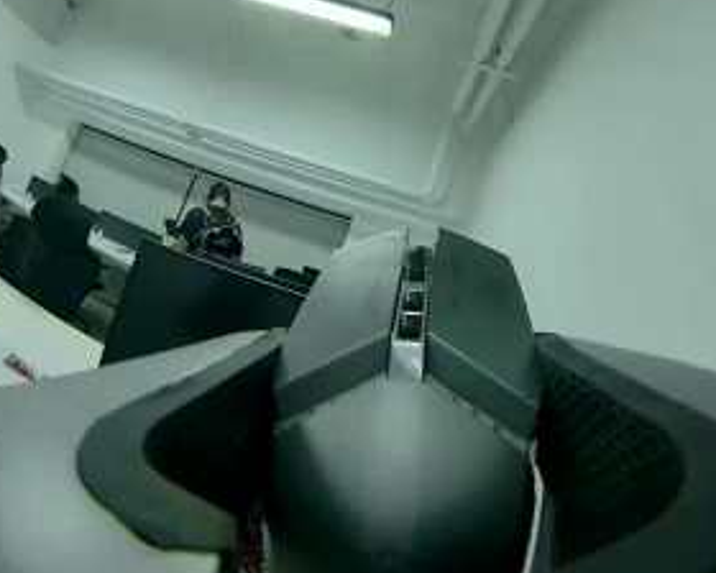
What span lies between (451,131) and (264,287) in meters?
2.984

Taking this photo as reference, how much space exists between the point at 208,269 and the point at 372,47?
331.7 cm

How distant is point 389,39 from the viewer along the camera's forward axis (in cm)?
285.7

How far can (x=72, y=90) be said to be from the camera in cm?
346.8

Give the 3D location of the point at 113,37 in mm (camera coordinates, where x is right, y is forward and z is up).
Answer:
(-2988, 3568, 2635)

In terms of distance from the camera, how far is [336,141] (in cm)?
336.6

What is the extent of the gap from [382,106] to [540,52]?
157.1cm

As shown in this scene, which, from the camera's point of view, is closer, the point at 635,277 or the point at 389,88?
the point at 635,277

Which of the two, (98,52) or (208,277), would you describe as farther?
(98,52)

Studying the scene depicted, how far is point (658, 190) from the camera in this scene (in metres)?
0.848

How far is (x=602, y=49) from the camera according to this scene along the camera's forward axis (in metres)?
1.248

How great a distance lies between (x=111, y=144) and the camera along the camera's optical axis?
13.076 feet

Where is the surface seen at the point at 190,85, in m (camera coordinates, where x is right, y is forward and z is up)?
(-1.782, 3.480, 1.921)

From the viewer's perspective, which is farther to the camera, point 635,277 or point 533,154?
point 533,154

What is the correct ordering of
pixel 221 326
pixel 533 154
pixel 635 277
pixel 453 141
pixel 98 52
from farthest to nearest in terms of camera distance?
pixel 98 52
pixel 453 141
pixel 533 154
pixel 635 277
pixel 221 326

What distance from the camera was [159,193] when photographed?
155.63 inches

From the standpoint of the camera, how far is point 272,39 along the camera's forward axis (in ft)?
11.030

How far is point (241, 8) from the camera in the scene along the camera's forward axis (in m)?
3.049

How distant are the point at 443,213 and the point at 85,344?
109.75 inches

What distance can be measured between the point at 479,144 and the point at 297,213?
1.876m

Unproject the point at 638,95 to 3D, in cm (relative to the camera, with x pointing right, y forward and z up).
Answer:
(92.2, 96.0, 56.9)

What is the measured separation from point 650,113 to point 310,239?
3.193 meters

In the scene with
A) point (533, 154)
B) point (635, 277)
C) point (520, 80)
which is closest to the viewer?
point (635, 277)
